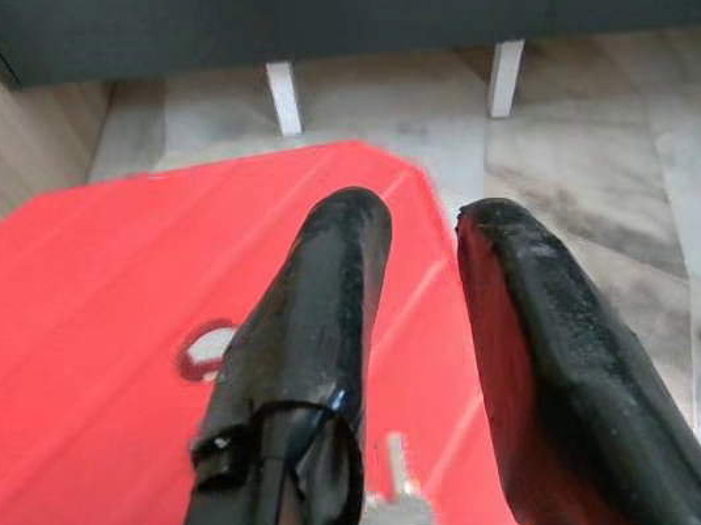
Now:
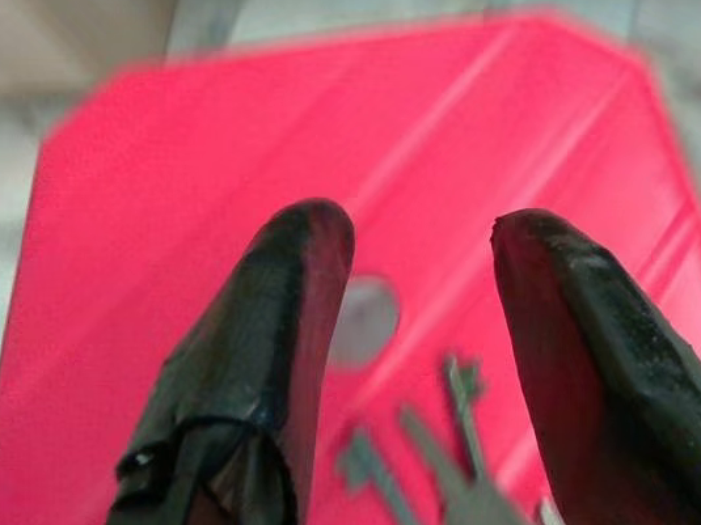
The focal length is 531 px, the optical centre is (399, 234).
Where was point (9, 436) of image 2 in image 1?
out of view
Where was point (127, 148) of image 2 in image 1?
[52, 230]
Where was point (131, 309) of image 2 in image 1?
[51, 334]
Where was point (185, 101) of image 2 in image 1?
[99, 196]
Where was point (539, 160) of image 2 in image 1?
hidden
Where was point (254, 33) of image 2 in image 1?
hidden
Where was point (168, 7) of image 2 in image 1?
[83, 171]
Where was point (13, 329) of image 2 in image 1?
out of view
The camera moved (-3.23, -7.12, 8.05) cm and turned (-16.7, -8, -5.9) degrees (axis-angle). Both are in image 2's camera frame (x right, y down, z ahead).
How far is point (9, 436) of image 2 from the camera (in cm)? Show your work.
Match in image 1: out of view, so can't triangulate
Depth by eye ≈ 17.4 cm
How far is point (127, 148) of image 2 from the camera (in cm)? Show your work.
Match in image 1: (52, 230)
Lens distortion: small
Corrected for the turn = (52, 230) rotated by (16.7, 8, 5.9) degrees = (145, 45)
Disparity in y = 45 - 148 = -103 px
Pixels from centre = 45 - 234 = -189 px
Depth = (focal length · move down - pixels from centre · move ahead) / disparity = (531 · (-7.12) - (-189) · 8.05) / (-103) = (-3780.72 - (-1521.45)) / (-103) = -2259.27 / (-103) = 21.9 cm
